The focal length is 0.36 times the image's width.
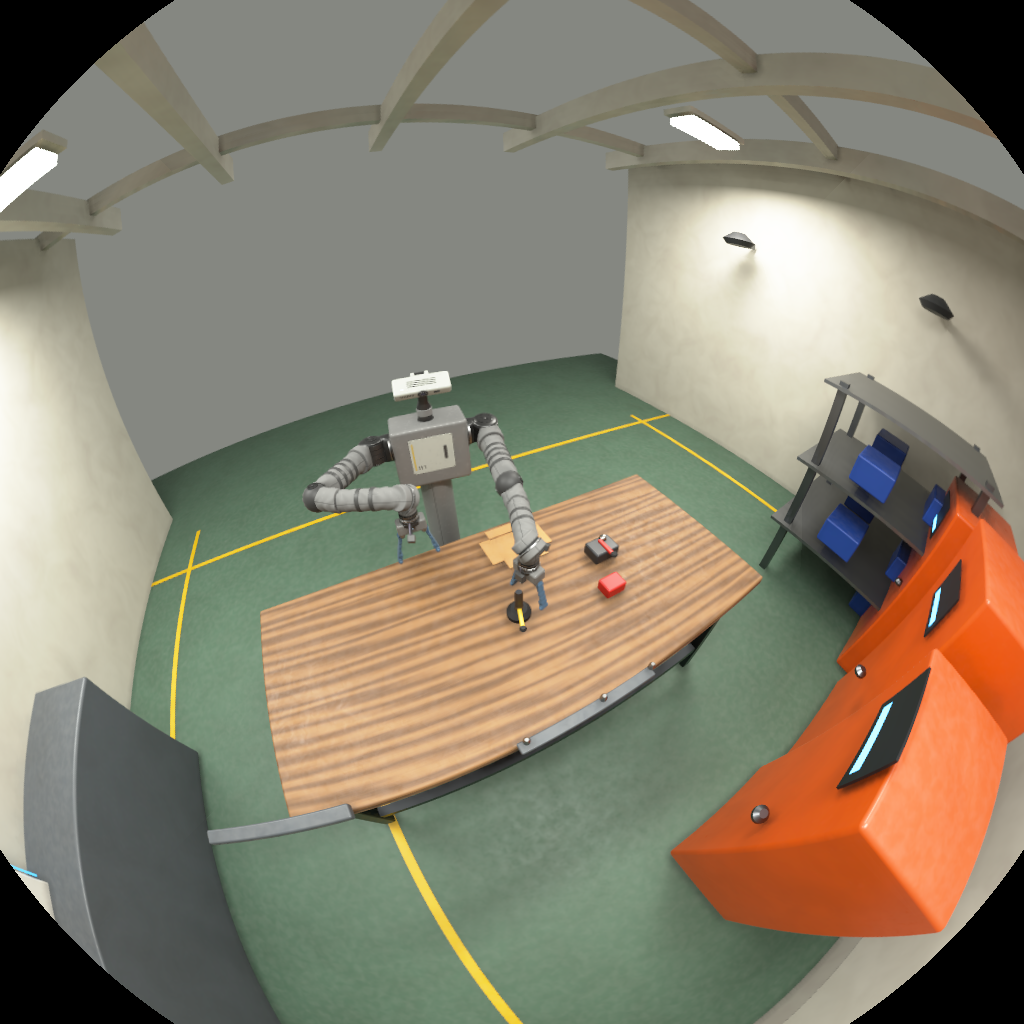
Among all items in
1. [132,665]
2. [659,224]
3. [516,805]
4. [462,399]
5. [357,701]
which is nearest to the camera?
[357,701]

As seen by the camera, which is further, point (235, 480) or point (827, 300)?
point (235, 480)

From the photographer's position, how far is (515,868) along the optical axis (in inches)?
43.61

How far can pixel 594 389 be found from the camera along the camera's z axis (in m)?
5.10

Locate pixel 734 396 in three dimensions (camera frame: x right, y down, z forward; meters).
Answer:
(2.475, -1.285, 3.463)

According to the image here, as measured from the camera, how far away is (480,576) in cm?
143.7

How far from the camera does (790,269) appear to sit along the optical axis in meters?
2.23

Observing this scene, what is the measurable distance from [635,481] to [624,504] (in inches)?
8.84

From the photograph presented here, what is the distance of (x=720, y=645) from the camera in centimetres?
196.8

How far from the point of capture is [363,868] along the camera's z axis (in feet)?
3.44

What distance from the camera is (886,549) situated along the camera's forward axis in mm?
1831

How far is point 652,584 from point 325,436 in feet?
14.04

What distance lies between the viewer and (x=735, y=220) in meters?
2.44

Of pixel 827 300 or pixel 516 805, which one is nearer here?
pixel 516 805

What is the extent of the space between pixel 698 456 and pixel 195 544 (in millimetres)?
5350

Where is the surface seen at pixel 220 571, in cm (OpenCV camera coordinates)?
(-252.3, 51.5, 247.8)

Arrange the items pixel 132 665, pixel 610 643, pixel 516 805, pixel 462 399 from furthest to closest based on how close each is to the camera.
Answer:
pixel 462 399, pixel 132 665, pixel 516 805, pixel 610 643

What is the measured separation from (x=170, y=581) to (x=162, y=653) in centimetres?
84.8

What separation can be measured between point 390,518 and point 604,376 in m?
4.25

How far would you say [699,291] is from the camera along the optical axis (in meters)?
3.28

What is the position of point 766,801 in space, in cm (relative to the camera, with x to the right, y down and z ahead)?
(96.4, 109.6, 85.2)

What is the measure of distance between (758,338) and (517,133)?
125.96 inches
